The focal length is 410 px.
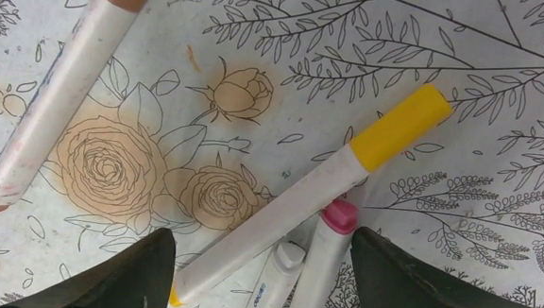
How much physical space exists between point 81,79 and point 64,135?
0.077ft

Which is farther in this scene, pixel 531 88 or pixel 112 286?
pixel 531 88

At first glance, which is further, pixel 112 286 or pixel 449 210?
pixel 449 210

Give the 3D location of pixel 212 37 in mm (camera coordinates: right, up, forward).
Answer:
(-18, 35, 127)

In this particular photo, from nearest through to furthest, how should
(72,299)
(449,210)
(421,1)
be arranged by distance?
(72,299) → (421,1) → (449,210)

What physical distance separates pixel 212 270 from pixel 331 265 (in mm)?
45

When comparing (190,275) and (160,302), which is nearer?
(160,302)

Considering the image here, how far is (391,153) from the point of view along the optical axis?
128 millimetres

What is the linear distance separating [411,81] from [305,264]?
0.074m

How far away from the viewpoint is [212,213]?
0.151 m

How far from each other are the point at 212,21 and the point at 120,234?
8.9 cm

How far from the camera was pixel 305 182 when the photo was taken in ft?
0.456

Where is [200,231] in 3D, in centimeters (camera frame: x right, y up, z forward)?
(-2.7, -3.0, 15.4)

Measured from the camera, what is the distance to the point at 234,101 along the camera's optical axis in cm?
13.4

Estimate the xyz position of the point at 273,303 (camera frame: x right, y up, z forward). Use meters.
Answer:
(0.001, -0.059, 0.156)

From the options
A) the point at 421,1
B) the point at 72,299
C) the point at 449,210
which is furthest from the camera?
the point at 449,210

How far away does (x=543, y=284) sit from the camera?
15.4cm

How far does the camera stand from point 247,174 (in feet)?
0.472

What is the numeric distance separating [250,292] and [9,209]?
0.101m

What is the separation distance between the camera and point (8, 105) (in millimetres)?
140

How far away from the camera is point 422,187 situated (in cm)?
14.2

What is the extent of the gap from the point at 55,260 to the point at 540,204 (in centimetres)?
18.7

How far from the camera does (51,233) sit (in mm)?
159
